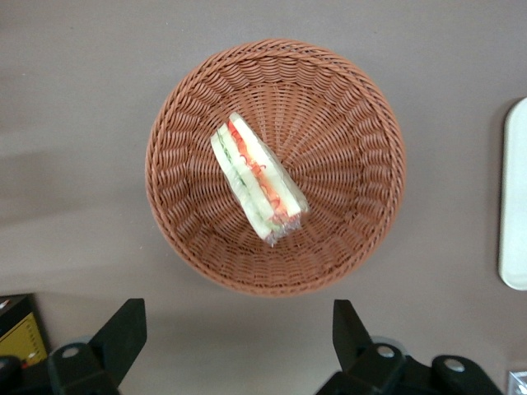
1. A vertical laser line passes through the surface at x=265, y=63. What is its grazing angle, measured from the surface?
26 degrees.
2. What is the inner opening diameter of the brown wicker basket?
27.3 centimeters.
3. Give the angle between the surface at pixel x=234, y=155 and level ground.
47 degrees.
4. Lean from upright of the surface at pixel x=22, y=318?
1 degree.
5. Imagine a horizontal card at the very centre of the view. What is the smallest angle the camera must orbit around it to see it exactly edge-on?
76 degrees.
